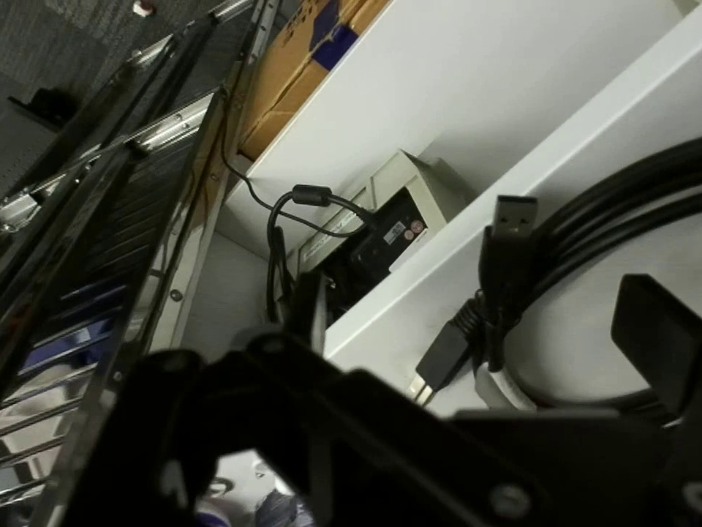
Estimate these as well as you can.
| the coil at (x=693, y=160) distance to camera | 17.7 centimetres |
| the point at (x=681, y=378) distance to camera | 12.6 centimetres |
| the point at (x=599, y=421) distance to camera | 9.3 centimetres |
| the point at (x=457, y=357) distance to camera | 20.6 centimetres |
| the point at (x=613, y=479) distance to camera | 7.9 centimetres |
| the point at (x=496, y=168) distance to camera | 56.6 centimetres |
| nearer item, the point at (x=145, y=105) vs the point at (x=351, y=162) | the point at (x=351, y=162) |
